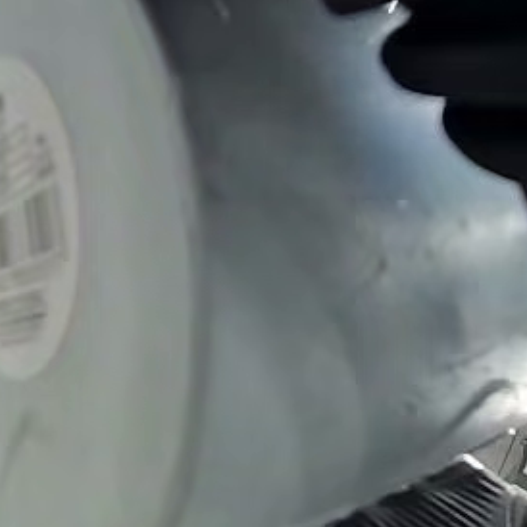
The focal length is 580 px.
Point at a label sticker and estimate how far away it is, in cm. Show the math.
Location: (12, 164)
Endpoints: (14, 60), (14, 377)
Size in the image = 377 - 60 = 317 px
True size: about 4.1 cm
Distance from the camera = focal length * true size / size in the image = 580 * 4.1 / 317 = 7.5 cm
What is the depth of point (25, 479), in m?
0.071
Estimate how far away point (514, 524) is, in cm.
8.2
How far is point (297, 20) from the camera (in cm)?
6.8
